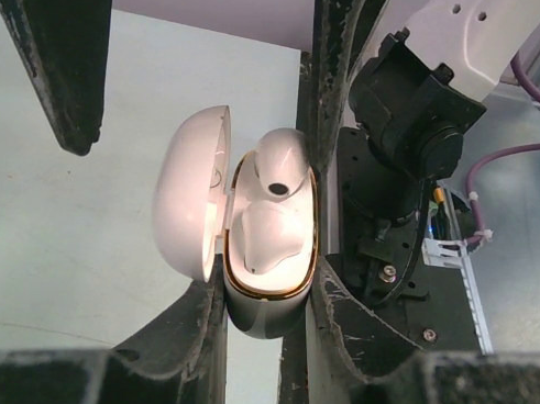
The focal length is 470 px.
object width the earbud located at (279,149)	1.3cm
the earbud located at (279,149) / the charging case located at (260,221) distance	2.1cm
